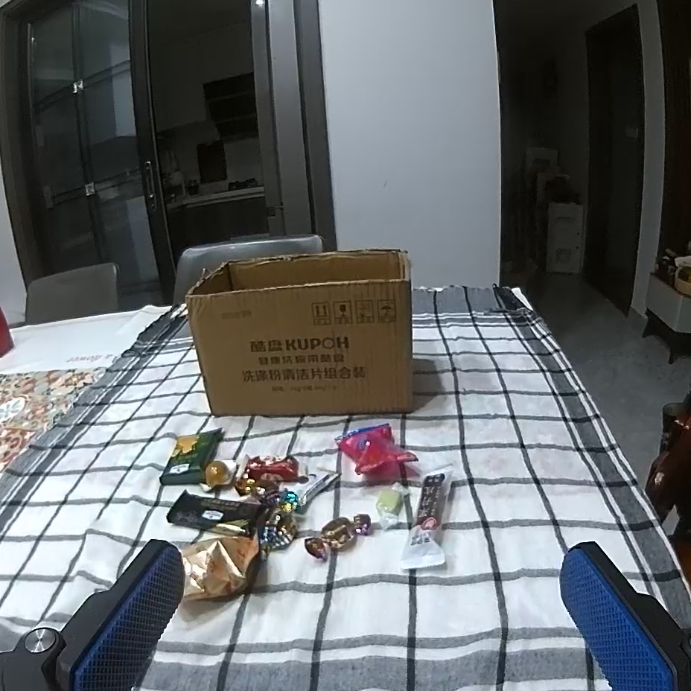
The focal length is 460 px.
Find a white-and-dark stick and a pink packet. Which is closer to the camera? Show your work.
White-and-dark stick: at (427, 514), depth ≈ 35.2 cm
Pink packet: at (371, 450), depth ≈ 41.1 cm
Compare the depths: 35.2 < 41.1
Closer: white-and-dark stick
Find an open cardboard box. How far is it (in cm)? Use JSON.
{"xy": [303, 352], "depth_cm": 46.8}
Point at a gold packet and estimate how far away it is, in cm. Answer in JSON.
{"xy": [217, 566], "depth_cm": 29.9}
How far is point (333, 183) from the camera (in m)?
1.477
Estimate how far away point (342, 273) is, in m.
0.565
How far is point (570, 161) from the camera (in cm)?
311.5
